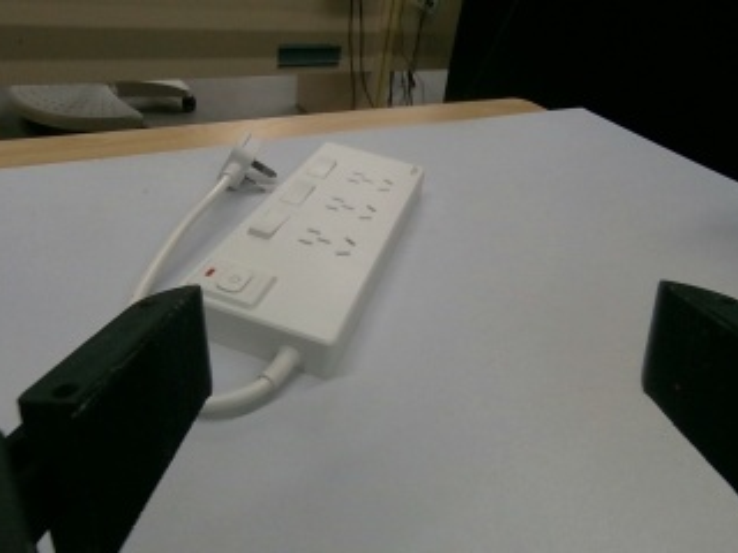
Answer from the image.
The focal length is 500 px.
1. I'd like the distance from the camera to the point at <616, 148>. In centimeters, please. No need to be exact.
57 centimeters
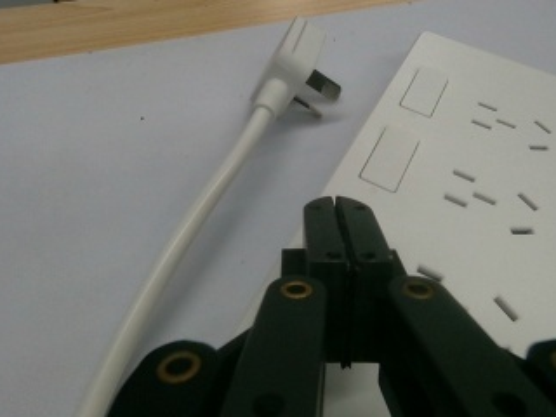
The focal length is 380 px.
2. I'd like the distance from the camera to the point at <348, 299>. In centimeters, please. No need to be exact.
8 centimeters
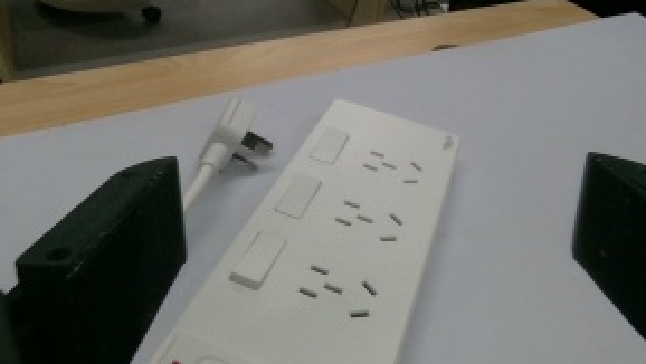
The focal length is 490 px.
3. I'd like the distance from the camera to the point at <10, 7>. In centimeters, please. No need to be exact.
172 centimeters
